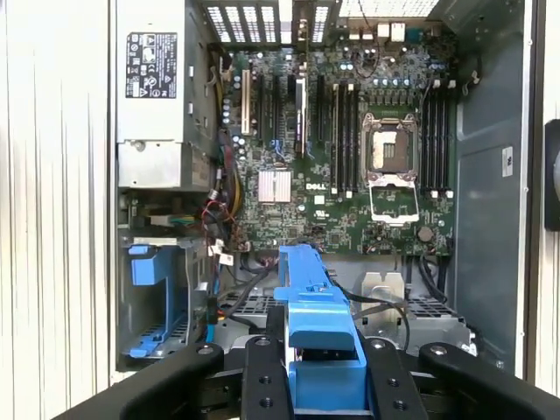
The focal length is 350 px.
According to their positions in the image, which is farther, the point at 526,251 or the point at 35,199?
the point at 35,199

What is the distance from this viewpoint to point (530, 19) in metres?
0.332

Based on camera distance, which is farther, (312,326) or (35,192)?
(35,192)

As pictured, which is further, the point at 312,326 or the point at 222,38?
the point at 222,38

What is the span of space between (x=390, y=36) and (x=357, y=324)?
0.368 m

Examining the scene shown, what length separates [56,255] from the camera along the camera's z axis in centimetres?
51.9

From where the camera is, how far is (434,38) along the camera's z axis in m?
0.466

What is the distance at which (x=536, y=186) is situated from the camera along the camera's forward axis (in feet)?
1.094

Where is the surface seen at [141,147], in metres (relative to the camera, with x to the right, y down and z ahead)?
(-0.135, -0.066, 0.339)

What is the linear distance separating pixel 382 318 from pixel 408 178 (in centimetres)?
19.5

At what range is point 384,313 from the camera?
15.67 inches

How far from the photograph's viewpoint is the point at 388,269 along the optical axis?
19.61 inches

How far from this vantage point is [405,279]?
50.6cm

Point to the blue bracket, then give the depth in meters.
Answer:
[318,319], 0.103 meters

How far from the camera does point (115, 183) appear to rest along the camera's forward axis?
343 mm

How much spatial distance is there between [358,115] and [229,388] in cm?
43.5

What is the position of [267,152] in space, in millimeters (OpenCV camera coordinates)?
(-17, -86, 482)

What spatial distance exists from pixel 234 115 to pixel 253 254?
19.6 centimetres
